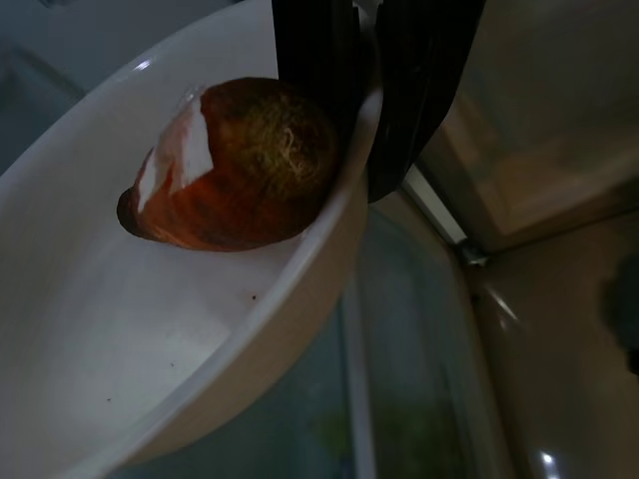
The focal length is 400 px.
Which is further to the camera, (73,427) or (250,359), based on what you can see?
(73,427)

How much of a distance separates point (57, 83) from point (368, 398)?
0.909 feet

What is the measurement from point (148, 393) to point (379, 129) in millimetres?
105

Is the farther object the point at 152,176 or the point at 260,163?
the point at 152,176

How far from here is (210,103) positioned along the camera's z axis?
63mm

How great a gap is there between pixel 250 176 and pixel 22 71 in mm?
247

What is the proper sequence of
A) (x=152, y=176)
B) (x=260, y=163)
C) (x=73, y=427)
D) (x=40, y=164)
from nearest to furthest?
(x=260, y=163) < (x=152, y=176) < (x=73, y=427) < (x=40, y=164)

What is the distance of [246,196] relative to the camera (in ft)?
0.22

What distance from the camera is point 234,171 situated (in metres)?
0.06

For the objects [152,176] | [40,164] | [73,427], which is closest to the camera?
[152,176]

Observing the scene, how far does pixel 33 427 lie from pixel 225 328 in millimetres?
67

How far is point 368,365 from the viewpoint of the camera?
10.80 inches

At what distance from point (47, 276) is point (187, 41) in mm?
104

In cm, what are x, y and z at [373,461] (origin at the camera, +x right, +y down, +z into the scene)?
(3.4, 13.0, 23.9)

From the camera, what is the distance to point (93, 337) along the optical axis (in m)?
0.14

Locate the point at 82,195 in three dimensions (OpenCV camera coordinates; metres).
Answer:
(-0.096, -0.021, 0.160)

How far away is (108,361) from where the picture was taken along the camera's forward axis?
13.5 cm

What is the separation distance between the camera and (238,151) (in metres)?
0.06

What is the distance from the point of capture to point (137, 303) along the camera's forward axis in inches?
5.68

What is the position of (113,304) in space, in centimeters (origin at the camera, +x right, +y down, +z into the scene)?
(-7.7, 2.2, 14.8)

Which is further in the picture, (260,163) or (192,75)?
(192,75)

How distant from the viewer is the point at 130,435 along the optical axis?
0.205 feet
